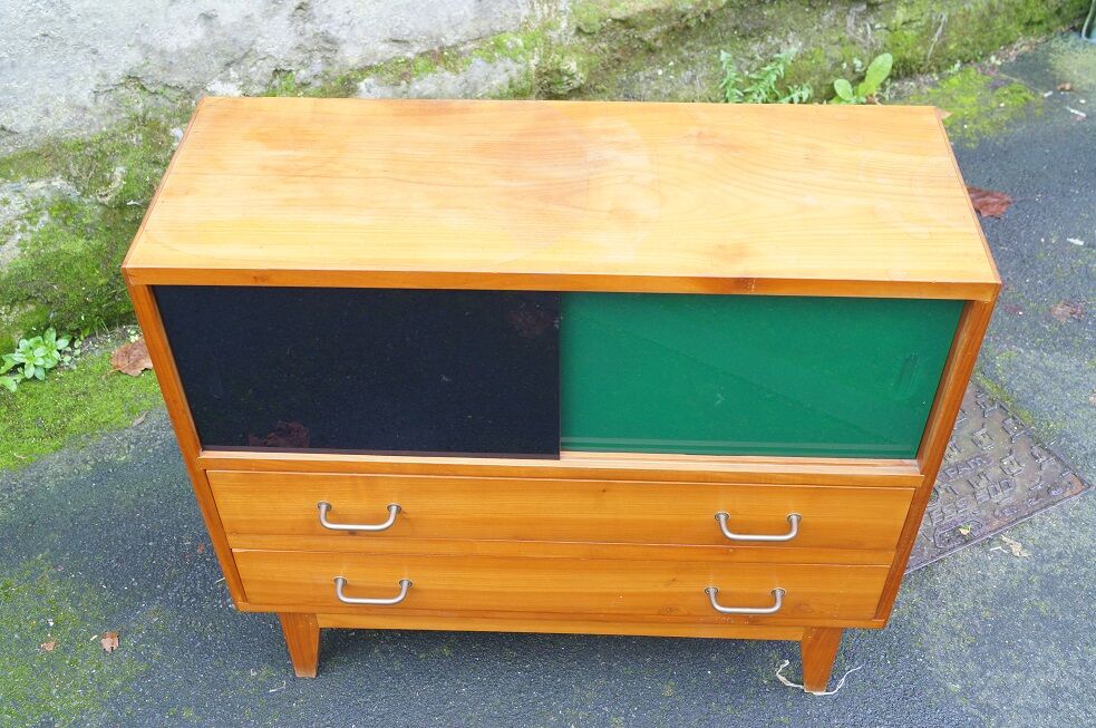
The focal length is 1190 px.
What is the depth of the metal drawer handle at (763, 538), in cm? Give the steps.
Edges: (717, 526), (800, 528)
Real span: about 11.1 cm
Apparent span = sqrt((800 - 717)^2 + (528 - 526)^2) = 83 px
Depth = focal length * real span / apparent span = 1190 * 11.1 / 83 = 159.1 cm
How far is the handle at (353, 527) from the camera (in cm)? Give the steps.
Edges: (317, 516), (398, 519)
Real span: about 10.9 cm
Apparent span = sqrt((398 - 317)^2 + (519 - 516)^2) = 81 px
Depth = focal length * real span / apparent span = 1190 * 10.9 / 81 = 160.1 cm
